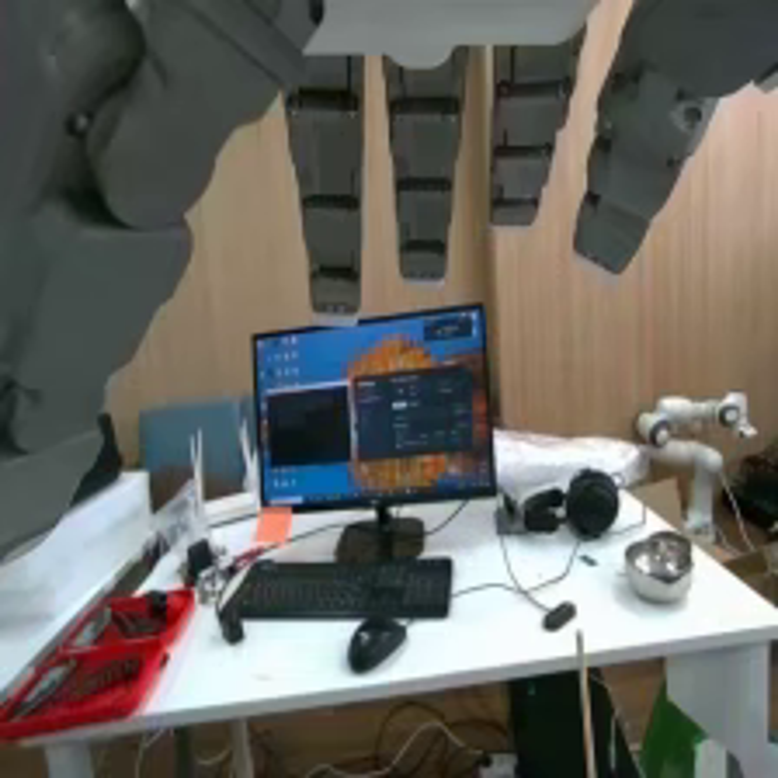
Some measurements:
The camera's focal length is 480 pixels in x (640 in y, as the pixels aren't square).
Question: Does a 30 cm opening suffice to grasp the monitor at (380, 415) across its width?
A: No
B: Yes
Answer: A: No

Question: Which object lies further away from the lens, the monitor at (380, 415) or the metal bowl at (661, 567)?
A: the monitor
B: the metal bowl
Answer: A: the monitor

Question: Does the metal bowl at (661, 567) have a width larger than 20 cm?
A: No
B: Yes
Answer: A: No

